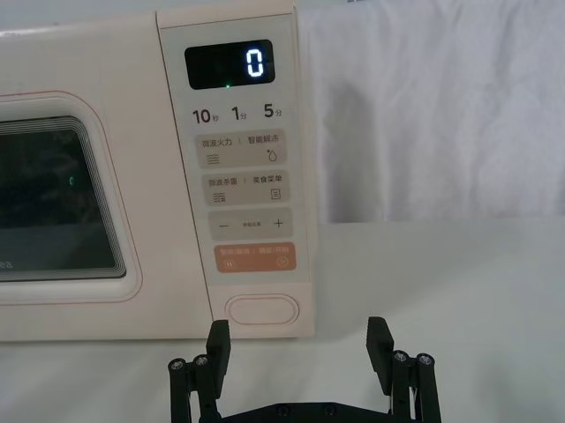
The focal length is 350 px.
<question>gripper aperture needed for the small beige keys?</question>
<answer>About 2.3 centimeters.</answer>
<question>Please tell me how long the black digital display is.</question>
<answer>About 5.1 centimeters.</answer>
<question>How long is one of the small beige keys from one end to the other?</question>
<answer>About 5.7 centimeters.</answer>
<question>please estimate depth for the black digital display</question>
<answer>About 20.5 centimeters.</answer>
